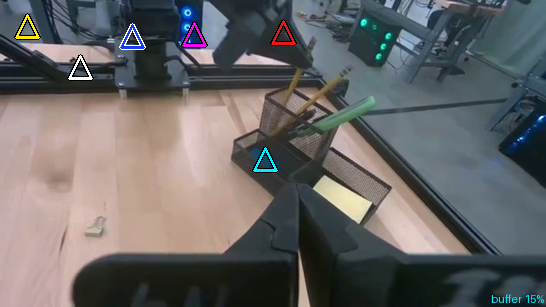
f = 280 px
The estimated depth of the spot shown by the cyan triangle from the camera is 0.408 metres.
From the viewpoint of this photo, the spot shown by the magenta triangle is 2.438 metres away.
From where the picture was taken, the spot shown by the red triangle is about 0.305 metres away.
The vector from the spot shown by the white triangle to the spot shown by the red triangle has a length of 0.401 metres.
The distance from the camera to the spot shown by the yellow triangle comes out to 2.208 metres.
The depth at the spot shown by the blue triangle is 0.439 metres.
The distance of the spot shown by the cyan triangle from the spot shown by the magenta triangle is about 2.379 metres.
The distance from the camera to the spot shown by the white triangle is 0.490 metres.
